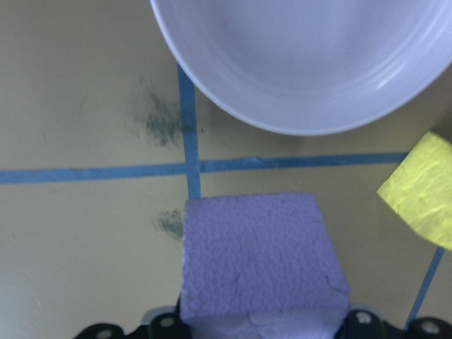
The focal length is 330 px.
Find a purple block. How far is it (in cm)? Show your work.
Position in the image: (259, 256)
Edge pixels: (184, 263), (334, 253)
Span in pixels = sqrt((334 - 184)**2 + (263 - 253)**2) = 150 px
Actual span ~ 5.6 cm
Distance from the camera = focal length * actual span / span in pixels = 330 * 5.6 / 150 = 12.3 cm
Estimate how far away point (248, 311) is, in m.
0.104
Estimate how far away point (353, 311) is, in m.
0.114
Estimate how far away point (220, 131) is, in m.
0.237
